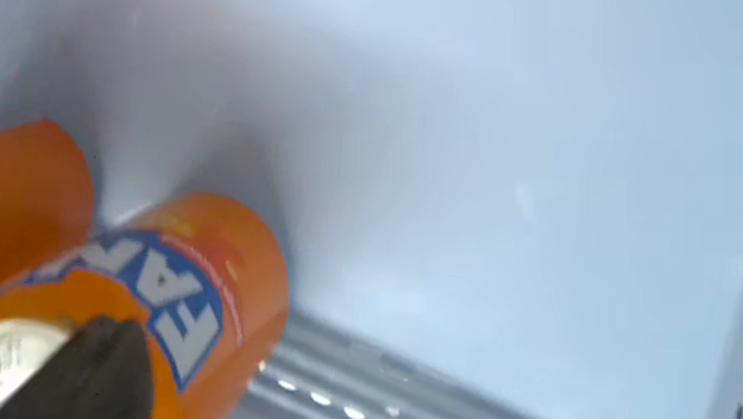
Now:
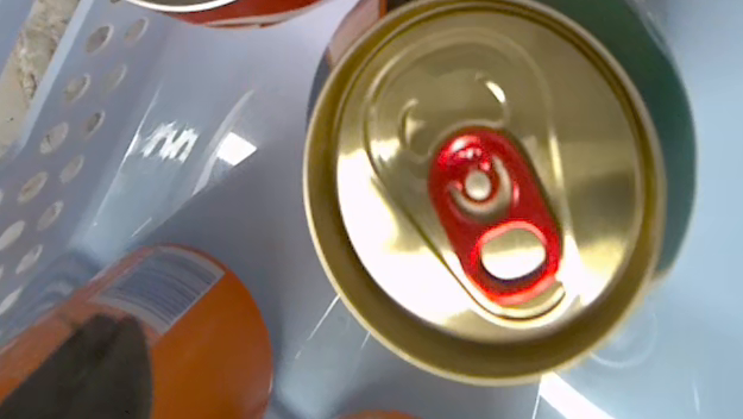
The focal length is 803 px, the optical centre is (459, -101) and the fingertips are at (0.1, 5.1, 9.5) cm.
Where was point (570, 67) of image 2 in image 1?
out of view
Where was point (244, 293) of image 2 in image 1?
[60, 136]
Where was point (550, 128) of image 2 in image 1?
out of view
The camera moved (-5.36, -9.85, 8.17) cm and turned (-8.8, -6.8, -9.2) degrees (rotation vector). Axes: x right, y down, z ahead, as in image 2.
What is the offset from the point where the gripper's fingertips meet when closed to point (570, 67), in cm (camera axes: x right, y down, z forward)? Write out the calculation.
Same point in image 1: out of view, so can't triangulate
Depth by eye ≈ 11.8 cm
Right of the camera ≈ 1.6 cm
Down from the camera ≈ 2.3 cm
Offset = (right, down, depth) - fingertips = (1.6, 2.3, 11.8) - (0.1, 5.1, 9.5) = (1.5, -2.8, 2.3) cm
Would closing now pinch that exact spot? no
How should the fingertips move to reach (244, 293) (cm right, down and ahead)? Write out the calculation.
Same point in image 1: (60, 136)
Lens distortion: small
Without the rotation = (60, 136) rotated by (8.8, 6.8, 9.2) degrees = (161, -55)
Disparity in y = -55 - 293 = -348 px
Pixels from centre = -55 - (-101) = 46 px
Depth = (focal length · move down - pixels from centre · move ahead) / disparity = (803 · (-9.85) - 46 · 8.17) / (-348) = (-7909.55 - 375.82) / (-348) = -8285.37 / (-348) = 23.8 cm
Right of the camera ≈ -6.4 cm
Down from the camera ≈ 10.9 cm
Offset = (right, down, depth) - fingertips = (-6.4, 10.9, 23.8) - (0.1, 5.1, 9.5) = (-6.5, 5.8, 14.3) cm
Would closing now pinch that exact spot? no
